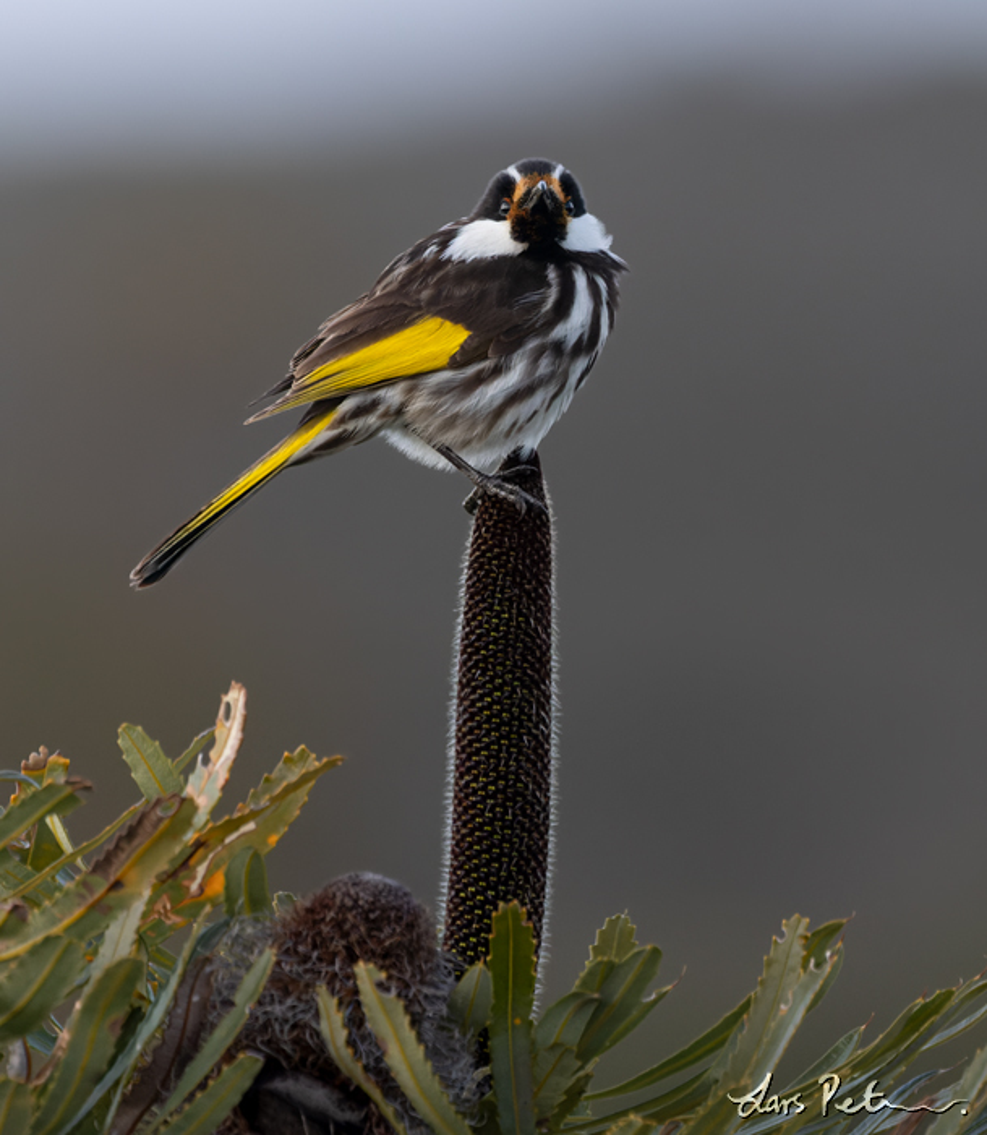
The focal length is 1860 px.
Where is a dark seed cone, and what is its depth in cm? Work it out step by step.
Location: (501, 717)
Opposite edges: (477, 960), (516, 454)
Size in the image = sqrt((516 - 477)^2 + (960 - 454)^2) = 508 px
Physical size ≈ 13.0 cm
Depth = focal length * physical size / size in the image = 1860 * 13.0 / 508 = 47.6 cm
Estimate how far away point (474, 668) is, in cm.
48.1
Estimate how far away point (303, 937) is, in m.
0.426
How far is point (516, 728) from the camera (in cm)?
47.7
